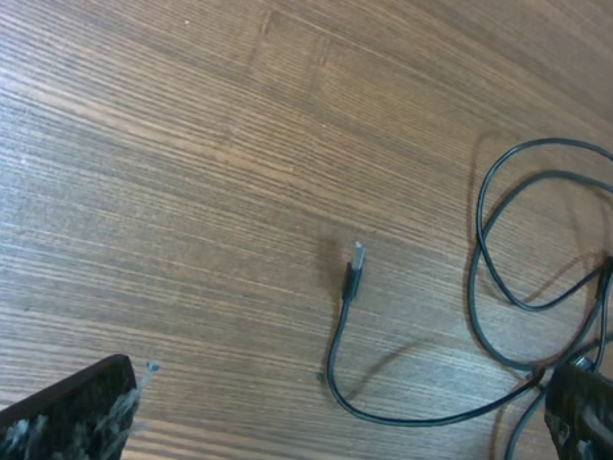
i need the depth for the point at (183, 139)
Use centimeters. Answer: 22.3 centimeters.
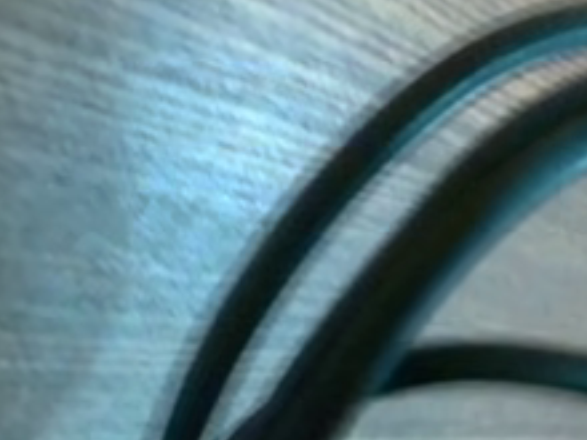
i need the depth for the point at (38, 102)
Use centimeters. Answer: 12.5 centimeters.
